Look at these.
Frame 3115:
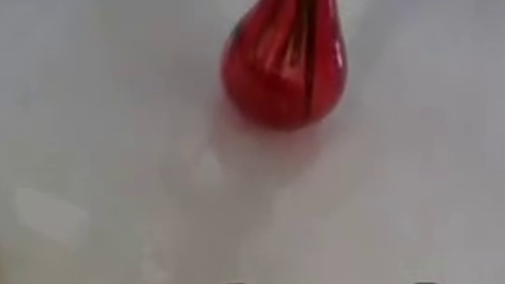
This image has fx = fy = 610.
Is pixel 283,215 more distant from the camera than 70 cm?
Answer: no
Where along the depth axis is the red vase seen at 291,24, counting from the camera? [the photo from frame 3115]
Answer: 30.6 cm
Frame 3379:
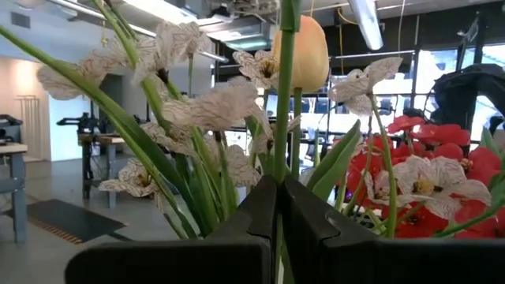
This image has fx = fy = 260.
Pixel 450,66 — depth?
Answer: 337.3 cm
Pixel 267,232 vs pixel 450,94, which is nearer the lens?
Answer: pixel 267,232
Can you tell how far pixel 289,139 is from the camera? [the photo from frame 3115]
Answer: 33.9 cm
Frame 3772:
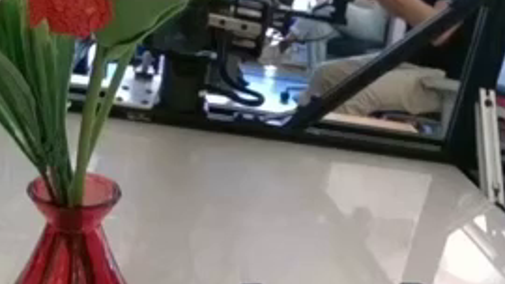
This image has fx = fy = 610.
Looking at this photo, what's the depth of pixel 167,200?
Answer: 54.2 cm
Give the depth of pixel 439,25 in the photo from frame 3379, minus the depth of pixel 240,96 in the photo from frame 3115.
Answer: 309.1 cm
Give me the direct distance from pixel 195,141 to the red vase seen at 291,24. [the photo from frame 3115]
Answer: 7.8 cm
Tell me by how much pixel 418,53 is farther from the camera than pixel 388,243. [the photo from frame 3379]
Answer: 348.7 cm
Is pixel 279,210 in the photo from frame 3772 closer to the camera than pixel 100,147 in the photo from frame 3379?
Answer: yes
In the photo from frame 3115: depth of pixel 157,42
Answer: 37.4 cm
